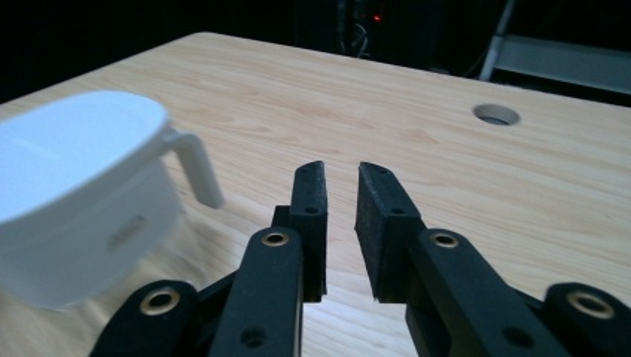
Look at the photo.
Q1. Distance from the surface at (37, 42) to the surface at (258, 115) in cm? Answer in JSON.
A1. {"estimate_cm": 92.4}

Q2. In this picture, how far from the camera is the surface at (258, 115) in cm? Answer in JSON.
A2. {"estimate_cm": 37.8}

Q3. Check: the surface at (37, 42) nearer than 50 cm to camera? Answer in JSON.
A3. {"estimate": false}

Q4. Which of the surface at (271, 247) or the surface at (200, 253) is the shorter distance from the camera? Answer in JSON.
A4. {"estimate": "surface at (271, 247)"}

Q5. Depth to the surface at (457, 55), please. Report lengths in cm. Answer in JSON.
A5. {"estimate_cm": 168.4}

